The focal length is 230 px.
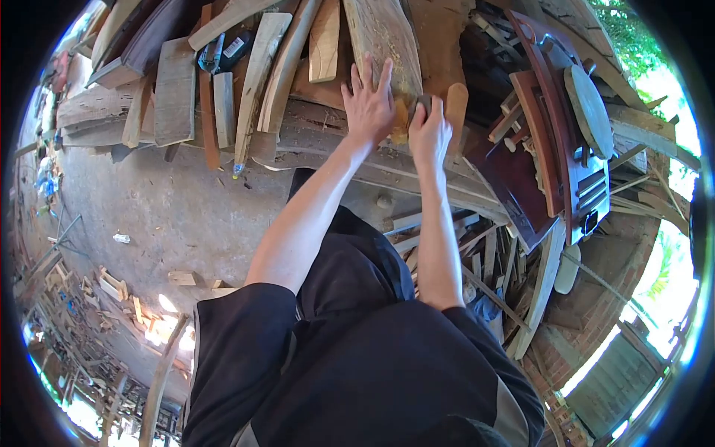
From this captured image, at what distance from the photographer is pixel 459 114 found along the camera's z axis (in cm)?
42.9

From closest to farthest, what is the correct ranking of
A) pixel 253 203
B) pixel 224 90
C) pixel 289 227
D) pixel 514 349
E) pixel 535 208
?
1. pixel 289 227
2. pixel 224 90
3. pixel 535 208
4. pixel 253 203
5. pixel 514 349

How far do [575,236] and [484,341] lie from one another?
0.48 metres

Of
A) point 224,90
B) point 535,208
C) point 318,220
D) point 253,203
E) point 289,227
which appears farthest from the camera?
point 253,203

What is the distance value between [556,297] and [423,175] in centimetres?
249.5

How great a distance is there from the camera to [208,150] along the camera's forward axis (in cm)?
42.8

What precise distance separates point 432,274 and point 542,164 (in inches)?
16.63

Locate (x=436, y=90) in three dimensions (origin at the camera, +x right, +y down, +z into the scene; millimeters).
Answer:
(197, -347, 475)

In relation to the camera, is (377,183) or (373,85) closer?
(373,85)

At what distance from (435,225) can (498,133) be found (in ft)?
1.11

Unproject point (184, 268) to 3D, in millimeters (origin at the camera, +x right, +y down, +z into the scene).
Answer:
(-1398, 316, 1424)

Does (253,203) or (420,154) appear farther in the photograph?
(253,203)

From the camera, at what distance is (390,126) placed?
0.38 meters

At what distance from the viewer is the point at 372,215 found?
5.177ft

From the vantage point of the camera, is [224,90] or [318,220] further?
[224,90]

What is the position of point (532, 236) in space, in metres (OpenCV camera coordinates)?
(0.576, 0.025, 0.599)

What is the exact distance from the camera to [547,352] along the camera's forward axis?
1.70 meters

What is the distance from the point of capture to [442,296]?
371mm

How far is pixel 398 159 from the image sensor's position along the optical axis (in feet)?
2.19

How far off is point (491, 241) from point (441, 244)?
56.90 inches

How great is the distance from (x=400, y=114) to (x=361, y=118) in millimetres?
85

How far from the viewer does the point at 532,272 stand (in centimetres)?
185.7

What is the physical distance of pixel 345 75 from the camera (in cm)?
40.6
